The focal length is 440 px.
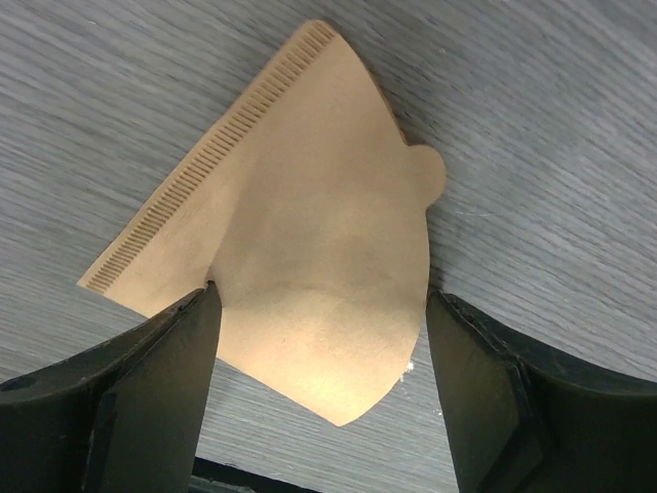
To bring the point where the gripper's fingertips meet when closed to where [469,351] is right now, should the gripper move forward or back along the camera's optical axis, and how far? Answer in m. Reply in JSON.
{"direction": "back", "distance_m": 0.044}

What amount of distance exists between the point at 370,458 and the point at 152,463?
0.14 meters

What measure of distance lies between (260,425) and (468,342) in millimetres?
122

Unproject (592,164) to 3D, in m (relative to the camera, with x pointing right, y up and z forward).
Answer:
(0.077, 0.024, 0.127)

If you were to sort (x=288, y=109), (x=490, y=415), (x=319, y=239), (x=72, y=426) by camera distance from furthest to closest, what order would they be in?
(x=319, y=239) → (x=288, y=109) → (x=490, y=415) → (x=72, y=426)

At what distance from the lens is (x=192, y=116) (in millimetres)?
121

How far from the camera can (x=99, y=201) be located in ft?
0.44

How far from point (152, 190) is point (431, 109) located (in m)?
0.08

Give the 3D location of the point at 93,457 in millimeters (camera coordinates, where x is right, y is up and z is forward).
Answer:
(-37, -33, 70)

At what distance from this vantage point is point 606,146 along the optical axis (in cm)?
12.4

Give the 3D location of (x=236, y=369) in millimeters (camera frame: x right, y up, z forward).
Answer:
(-36, -48, 174)

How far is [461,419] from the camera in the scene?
4.43 inches

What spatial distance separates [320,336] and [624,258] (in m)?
0.11

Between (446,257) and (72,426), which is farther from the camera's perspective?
(446,257)

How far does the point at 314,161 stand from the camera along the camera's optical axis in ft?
0.41

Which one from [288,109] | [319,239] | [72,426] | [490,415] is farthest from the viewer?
[319,239]

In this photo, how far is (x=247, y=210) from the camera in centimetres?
13.4

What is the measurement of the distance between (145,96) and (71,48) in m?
0.02

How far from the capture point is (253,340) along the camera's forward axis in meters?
0.16

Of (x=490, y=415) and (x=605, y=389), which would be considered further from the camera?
(x=490, y=415)

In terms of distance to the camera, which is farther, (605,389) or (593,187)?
(593,187)

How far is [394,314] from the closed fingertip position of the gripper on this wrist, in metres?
0.03

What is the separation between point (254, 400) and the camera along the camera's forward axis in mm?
185

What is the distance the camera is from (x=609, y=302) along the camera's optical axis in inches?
6.09

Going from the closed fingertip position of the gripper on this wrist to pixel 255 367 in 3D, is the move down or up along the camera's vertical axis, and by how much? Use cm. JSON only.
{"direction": "down", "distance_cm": 2.7}

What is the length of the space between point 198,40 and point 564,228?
119 millimetres

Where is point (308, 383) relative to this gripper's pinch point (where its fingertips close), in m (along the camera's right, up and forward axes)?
(-0.007, -0.035, 0.024)
